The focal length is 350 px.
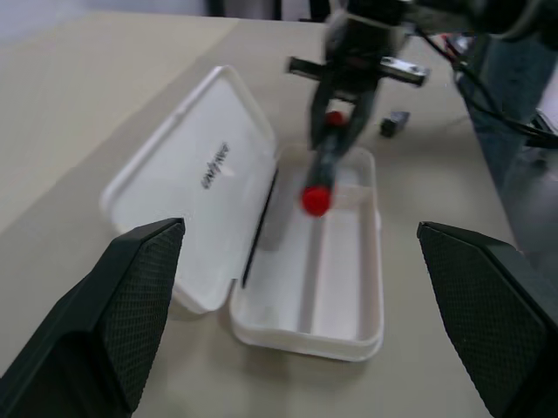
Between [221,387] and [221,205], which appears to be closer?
[221,387]

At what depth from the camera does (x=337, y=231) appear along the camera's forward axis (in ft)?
0.825

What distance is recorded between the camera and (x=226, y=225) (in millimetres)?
218

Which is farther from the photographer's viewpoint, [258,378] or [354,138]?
[354,138]

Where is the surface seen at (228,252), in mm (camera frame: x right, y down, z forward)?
(-30, 26, 210)

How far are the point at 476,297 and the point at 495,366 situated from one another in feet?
0.045

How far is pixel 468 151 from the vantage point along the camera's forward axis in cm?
34.1

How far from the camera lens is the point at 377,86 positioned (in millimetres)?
253

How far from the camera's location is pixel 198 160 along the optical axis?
211 millimetres

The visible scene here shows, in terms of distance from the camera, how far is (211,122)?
23.8 centimetres

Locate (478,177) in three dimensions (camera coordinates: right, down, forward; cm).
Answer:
(18.2, -3.1, 31.0)

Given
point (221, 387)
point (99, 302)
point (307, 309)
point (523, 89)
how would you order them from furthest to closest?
point (523, 89)
point (307, 309)
point (221, 387)
point (99, 302)

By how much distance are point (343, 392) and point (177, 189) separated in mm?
136

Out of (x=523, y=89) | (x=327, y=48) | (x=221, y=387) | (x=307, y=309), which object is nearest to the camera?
(x=221, y=387)

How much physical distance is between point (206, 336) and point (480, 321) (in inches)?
6.08

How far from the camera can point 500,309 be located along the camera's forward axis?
0.066m

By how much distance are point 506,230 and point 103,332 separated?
11.31 inches

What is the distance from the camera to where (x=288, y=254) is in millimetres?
235

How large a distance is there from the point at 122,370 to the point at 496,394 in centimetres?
7.2

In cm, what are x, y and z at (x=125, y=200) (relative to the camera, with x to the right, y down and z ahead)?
(-6.9, -0.5, 15.7)

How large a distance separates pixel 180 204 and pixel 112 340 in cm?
13.0

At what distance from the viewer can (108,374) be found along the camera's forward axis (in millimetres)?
61

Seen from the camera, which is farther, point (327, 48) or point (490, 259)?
point (327, 48)
